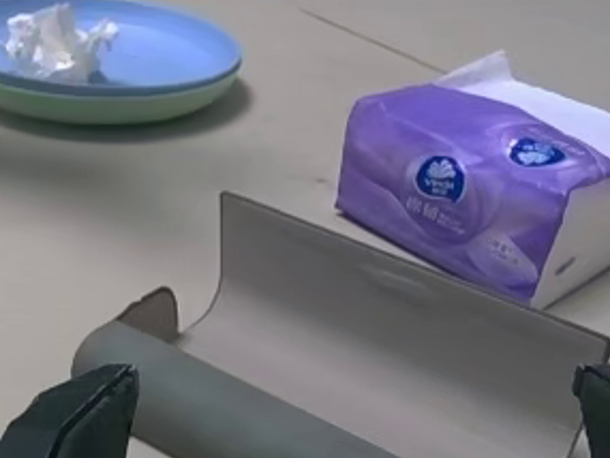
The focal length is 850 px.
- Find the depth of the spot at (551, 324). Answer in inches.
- 10.7in
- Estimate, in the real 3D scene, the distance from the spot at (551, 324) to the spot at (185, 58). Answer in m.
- 0.398m
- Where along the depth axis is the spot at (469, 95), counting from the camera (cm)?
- 42.0cm
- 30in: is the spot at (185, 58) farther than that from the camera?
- no
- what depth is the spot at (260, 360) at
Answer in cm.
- 31.5cm
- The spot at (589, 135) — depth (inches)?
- 15.9in
